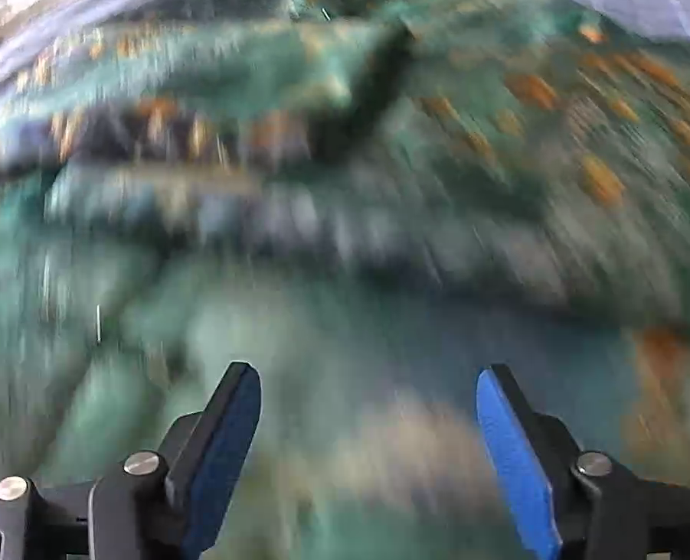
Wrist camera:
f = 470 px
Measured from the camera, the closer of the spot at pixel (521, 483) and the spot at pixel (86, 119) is the spot at pixel (521, 483).
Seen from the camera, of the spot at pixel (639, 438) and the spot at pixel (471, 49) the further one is the spot at pixel (471, 49).
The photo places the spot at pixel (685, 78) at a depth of 186 millimeters.
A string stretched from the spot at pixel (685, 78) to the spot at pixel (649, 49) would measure 38 millimeters.
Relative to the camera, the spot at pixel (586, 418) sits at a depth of 135 millimeters.
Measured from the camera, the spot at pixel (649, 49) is 210 millimeters away.
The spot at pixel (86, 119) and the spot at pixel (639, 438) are 313 millimeters apart.
